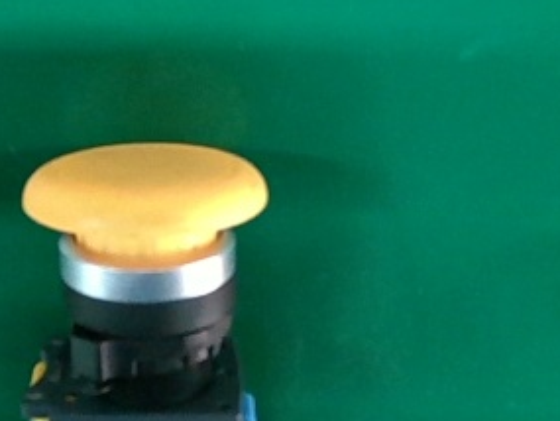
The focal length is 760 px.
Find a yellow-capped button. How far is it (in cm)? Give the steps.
Pixel: (136, 205)
Edges: (24, 205), (264, 205)
Size in pixels = 264 - 24 = 240 px
True size ≈ 3.7 cm
Distance from the camera = focal length · true size / size in pixels = 760 · 3.7 / 240 = 11.7 cm
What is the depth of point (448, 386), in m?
0.157
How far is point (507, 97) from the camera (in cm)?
13.7
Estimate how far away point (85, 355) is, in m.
0.117
